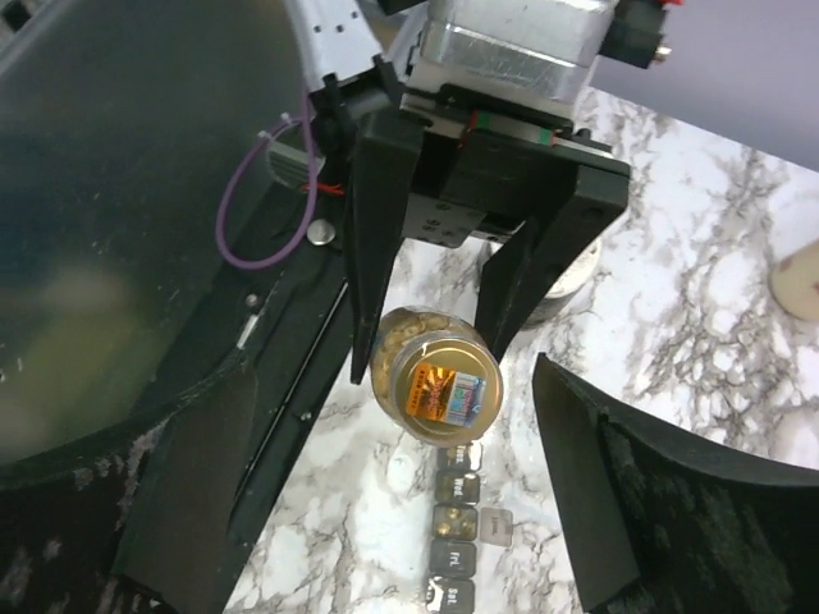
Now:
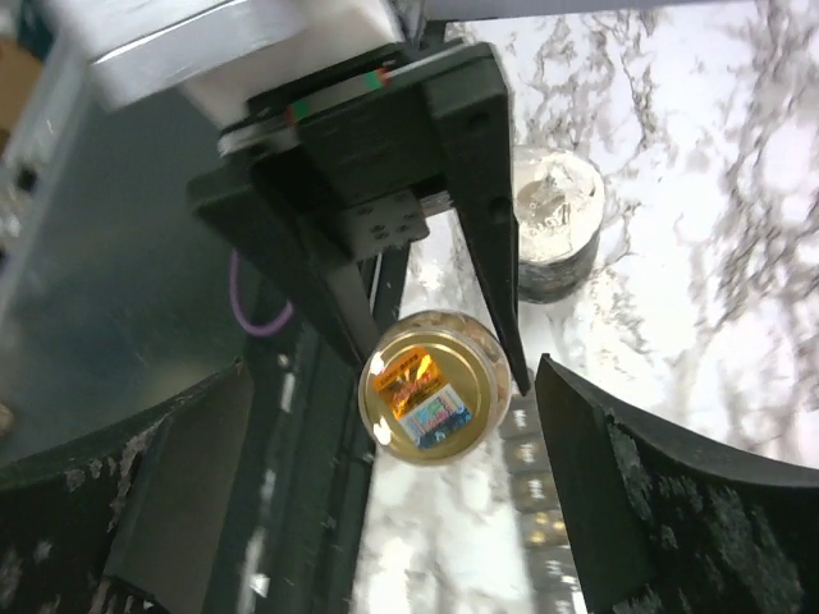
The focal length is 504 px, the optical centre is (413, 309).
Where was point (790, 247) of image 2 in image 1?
[710, 350]
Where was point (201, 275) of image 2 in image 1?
[189, 189]
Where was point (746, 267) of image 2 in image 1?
[675, 355]
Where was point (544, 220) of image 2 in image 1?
hidden
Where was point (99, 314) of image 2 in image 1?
[61, 186]
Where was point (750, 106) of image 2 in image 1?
[714, 228]
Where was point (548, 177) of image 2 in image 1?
hidden
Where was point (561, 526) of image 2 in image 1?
[469, 524]
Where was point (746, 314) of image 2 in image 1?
[664, 392]
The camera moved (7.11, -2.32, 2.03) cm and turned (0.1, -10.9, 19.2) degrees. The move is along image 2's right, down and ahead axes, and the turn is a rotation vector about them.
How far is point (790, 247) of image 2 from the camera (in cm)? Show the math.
In image 1: (710, 350)
Lens distortion: small
Corrected for the turn = (710, 350) rotated by (-0.1, 10.9, -19.2) degrees = (852, 225)
Disparity in x = 852 - 790 = 62 px
Pixels from centre = 852 - 413 = 439 px
Depth = (focal length · move right - pixels from centre · move ahead) / disparity = (504 · 7.11 - 439 · 2.03) / 62 = (3583.44 - 891.17) / 62 = 2692.27 / 62 = 43.4 cm
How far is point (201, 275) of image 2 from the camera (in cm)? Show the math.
In image 1: (189, 189)
Lens distortion: small
Corrected for the turn = (189, 189) rotated by (-0.1, 10.9, -19.2) degrees = (270, 258)
Disparity in x = 270 - 201 = 69 px
Pixels from centre = 270 - 413 = -143 px
Depth = (focal length · move right - pixels from centre · move ahead) / disparity = (504 · 7.11 - (-143) · 2.03) / 69 = (3583.44 - (-290.29)) / 69 = 3873.73 / 69 = 56.1 cm
